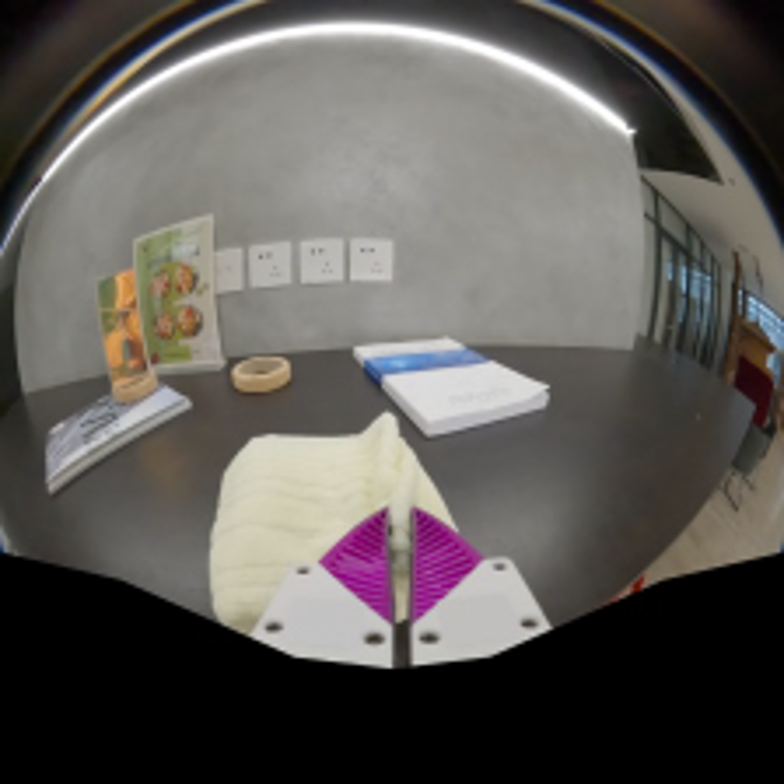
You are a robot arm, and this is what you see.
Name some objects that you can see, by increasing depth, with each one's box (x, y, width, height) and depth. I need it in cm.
1. white blue paper stack: [354, 340, 196, 98], 43.2 cm
2. tape roll: [231, 357, 59, 35], 50.0 cm
3. white wall socket: [214, 248, 31, 46], 51.9 cm
4. white wall socket: [248, 242, 42, 45], 53.7 cm
5. white wall socket: [301, 238, 45, 46], 56.1 cm
6. white wall socket: [350, 238, 46, 46], 58.3 cm

